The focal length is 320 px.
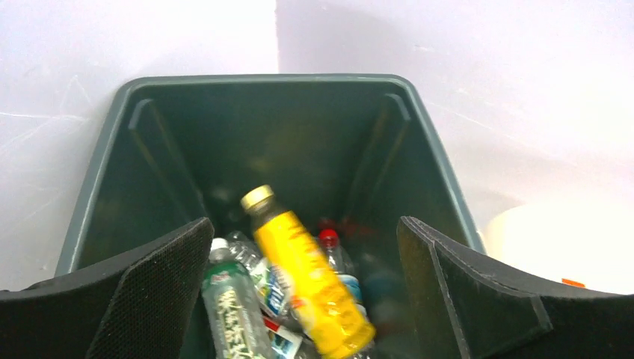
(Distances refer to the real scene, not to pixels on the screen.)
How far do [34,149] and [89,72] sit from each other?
71 mm

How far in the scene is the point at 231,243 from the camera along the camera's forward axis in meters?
0.474

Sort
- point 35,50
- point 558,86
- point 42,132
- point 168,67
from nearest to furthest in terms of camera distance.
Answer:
1. point 35,50
2. point 42,132
3. point 168,67
4. point 558,86

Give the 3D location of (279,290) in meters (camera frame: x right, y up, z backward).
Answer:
(-0.051, -0.133, -0.402)

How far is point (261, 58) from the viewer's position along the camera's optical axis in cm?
48.7

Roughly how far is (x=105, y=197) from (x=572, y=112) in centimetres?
48.0

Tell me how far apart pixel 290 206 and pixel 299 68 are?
8.89 inches

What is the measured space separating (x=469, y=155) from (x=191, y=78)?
402 mm

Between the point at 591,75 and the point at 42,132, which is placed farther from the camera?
the point at 591,75

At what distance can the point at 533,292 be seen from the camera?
0.064m

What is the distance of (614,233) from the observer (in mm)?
357

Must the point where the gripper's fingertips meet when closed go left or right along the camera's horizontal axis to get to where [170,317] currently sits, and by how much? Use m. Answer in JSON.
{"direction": "left", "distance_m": 0.042}

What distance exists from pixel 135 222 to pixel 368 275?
29.1cm

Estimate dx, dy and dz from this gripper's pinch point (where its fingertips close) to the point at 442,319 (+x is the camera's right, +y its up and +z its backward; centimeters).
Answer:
(4.5, -2.4, 4.9)

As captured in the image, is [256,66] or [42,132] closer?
[42,132]

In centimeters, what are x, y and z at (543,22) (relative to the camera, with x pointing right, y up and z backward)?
(22.6, 16.3, -32.4)

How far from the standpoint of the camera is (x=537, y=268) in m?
0.354

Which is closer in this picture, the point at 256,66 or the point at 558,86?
the point at 558,86

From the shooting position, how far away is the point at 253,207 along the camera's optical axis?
405 millimetres

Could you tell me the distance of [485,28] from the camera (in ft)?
1.160

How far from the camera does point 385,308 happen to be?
1.273ft

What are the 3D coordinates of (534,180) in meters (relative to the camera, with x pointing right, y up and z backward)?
(0.314, 0.005, -0.469)

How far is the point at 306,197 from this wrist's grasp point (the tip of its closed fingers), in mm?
328

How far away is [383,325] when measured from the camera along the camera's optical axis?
1.292 feet

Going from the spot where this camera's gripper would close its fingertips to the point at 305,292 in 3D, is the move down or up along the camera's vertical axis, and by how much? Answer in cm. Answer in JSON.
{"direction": "down", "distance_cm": 9.6}

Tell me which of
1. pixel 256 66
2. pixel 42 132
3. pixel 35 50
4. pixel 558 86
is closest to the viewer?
pixel 35 50

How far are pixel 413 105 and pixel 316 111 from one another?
9.7 centimetres
